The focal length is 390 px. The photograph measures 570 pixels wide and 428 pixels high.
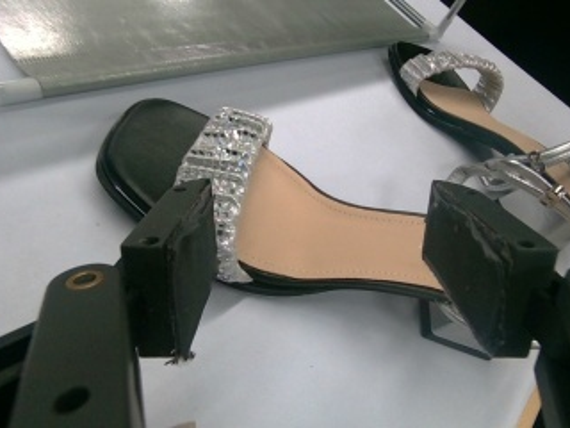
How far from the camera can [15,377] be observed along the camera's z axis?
0.06 m

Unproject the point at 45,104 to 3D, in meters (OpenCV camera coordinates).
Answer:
(-0.127, -0.058, 0.208)

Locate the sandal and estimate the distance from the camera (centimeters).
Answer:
[294,222], 19.8 centimeters

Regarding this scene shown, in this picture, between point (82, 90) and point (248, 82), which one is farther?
point (248, 82)

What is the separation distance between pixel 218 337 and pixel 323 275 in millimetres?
54

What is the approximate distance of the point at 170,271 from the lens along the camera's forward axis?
0.07m

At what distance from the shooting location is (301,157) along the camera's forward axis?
0.26 meters

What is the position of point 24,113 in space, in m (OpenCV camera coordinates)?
(-0.133, -0.051, 0.200)

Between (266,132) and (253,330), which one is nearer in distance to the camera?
(253,330)

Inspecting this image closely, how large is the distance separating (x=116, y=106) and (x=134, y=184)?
7.1cm

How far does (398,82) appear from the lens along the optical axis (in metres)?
0.36

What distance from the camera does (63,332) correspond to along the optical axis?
60mm

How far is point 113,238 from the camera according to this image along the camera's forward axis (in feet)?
0.59

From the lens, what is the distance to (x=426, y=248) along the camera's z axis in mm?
120

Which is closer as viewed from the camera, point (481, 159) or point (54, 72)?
point (54, 72)

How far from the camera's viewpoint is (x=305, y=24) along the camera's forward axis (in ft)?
1.20

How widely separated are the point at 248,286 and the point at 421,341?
10.0 centimetres

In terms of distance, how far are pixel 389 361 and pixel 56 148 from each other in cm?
19.7
